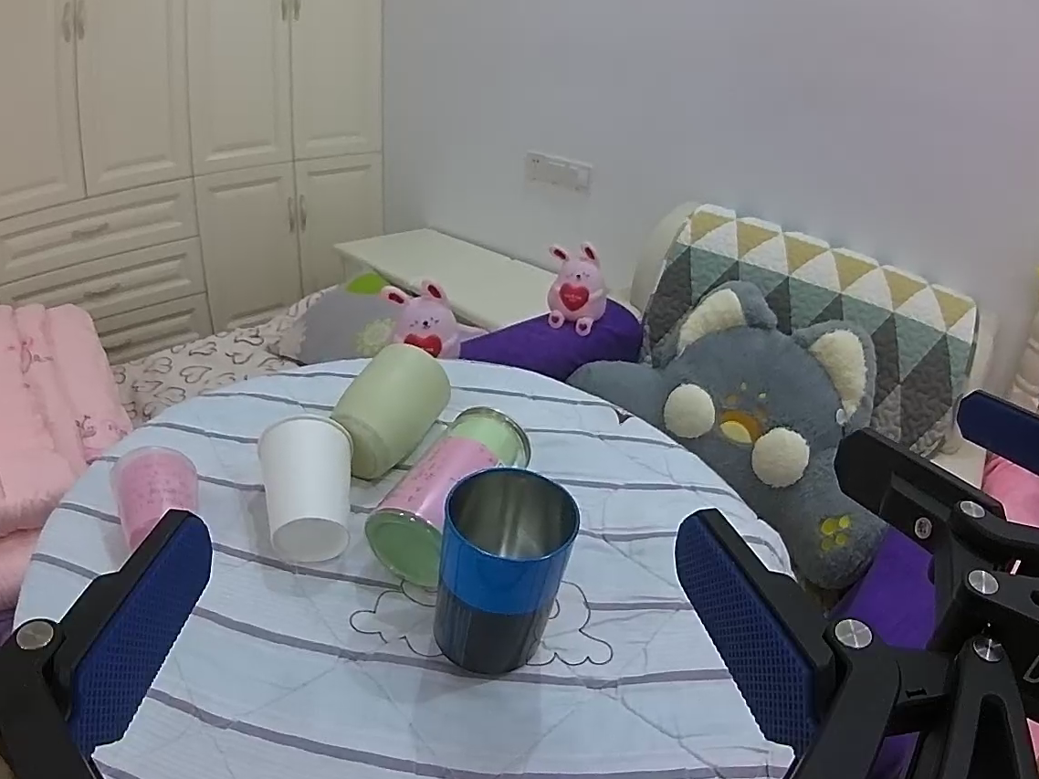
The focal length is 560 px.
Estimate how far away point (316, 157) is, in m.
2.06
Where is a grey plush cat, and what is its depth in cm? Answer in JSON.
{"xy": [781, 418], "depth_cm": 76.0}
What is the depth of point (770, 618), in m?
0.07
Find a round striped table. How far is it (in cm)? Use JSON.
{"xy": [416, 765], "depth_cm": 22.9}
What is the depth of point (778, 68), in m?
0.92
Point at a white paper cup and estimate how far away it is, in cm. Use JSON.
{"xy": [307, 489], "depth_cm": 35.6}
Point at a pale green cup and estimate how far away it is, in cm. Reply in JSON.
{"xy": [393, 411], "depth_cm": 43.9}
